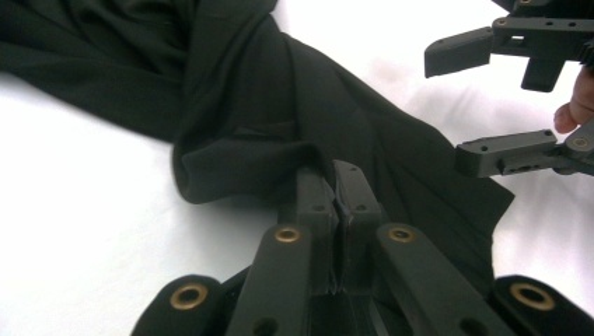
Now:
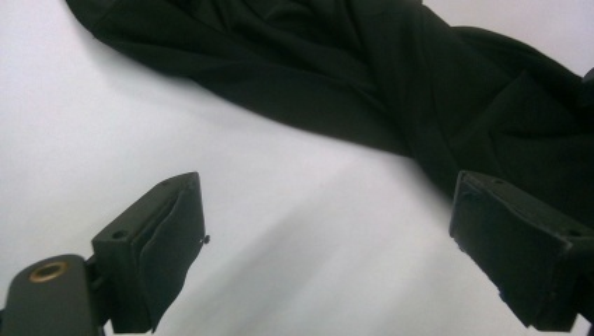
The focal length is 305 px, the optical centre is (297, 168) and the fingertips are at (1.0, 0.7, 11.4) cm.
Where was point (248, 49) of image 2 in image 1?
[93, 45]
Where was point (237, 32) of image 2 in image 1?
[86, 24]
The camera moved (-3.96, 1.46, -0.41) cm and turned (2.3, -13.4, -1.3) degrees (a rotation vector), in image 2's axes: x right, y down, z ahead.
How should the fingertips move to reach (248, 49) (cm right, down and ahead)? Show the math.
Same point in image 1: (93, 45)
Lens distortion: small
With the camera's turn undone = (93, 45) rotated by (-2.3, 13.4, 1.3) degrees = (188, 69)
Parallax in x = 188 - 248 = -60 px
Pixels from centre = 188 - 297 = -109 px
Depth = (focal length * move right - pixels from centre * move ahead) / parallax = (305 * (-3.96) - (-109) * (-0.41)) / (-60) = (-1207.8 - 44.69) / (-60) = -1252.49 / (-60) = 20.9 cm
Right of the camera = (x - centre x) * depth / focal length = (248 - 297) * 20.9 / 305 = -3.4 cm
Down from the camera = (y - centre y) * depth / focal length = (49 - 168) * 20.9 / 305 = -8.2 cm
From the fingertips = (right, down, depth) - fingertips = (-3.4, -8.2, 20.9) - (1.0, 0.7, 11.4) = (-4.4, -8.9, 9.5) cm
Is that point where the fingertips would close? no
